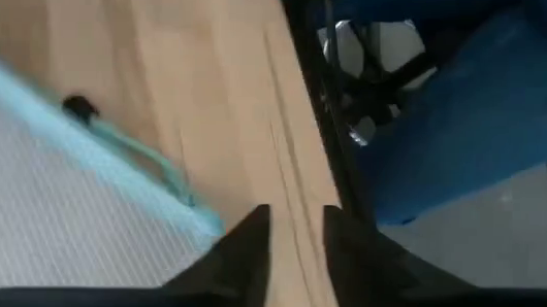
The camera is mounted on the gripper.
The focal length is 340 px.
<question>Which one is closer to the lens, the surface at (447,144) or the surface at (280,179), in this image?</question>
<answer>The surface at (280,179), it seems.</answer>
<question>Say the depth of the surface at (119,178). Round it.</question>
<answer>Somewhere near 17 cm.</answer>
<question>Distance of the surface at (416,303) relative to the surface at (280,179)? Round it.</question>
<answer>About 15 cm, straight-line.</answer>
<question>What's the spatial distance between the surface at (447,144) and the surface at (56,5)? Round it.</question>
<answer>Just about 40 cm.</answer>
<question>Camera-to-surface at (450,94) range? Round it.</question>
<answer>Approximately 40 cm.</answer>
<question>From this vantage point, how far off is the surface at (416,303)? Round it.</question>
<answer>Roughly 5 cm.</answer>
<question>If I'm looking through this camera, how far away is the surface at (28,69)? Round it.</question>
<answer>It's about 17 cm away.</answer>
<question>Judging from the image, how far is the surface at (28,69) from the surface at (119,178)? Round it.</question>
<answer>Close to 7 cm.</answer>
